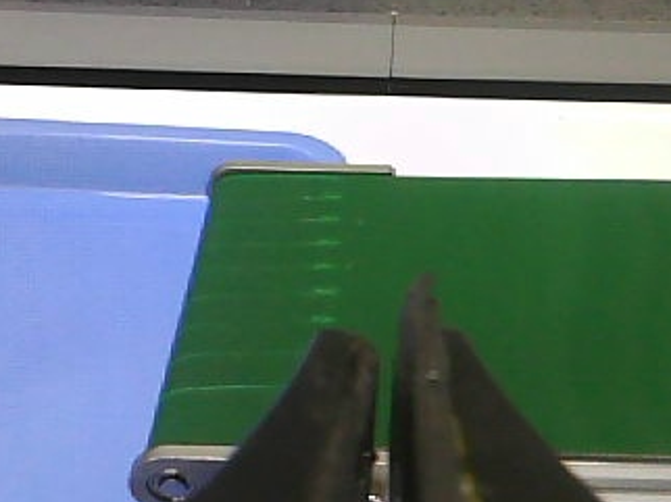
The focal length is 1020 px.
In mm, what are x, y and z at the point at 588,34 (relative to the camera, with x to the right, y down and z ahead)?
(149, -127, 587)

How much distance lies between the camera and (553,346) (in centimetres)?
36.1

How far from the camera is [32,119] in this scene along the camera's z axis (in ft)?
1.779

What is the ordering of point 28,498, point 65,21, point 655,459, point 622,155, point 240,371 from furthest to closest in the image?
point 65,21 > point 622,155 > point 28,498 > point 240,371 > point 655,459

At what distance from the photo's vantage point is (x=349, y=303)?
1.252 feet

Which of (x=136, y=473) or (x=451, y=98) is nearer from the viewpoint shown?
(x=136, y=473)

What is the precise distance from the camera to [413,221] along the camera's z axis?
418 millimetres

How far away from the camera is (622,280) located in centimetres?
38.8

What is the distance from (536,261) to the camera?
1.306 ft

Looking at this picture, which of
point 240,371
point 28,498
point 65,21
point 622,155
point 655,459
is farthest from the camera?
point 65,21

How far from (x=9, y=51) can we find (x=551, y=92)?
1.083ft

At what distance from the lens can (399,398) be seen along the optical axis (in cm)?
11.2

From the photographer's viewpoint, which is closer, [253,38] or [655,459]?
[655,459]

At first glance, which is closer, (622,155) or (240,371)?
(240,371)

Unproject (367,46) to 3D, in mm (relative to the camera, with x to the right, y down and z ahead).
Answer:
(19, -123, 606)

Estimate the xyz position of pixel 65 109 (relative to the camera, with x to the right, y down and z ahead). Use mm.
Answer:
(-159, -84, 610)

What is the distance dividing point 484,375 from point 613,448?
0.243 m

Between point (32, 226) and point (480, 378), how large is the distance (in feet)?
1.483

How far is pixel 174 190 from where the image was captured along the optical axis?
0.538 m

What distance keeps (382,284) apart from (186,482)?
105 mm

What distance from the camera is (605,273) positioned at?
0.391 meters

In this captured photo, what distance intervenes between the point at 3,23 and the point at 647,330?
425 millimetres

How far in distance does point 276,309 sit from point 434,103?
0.274 meters
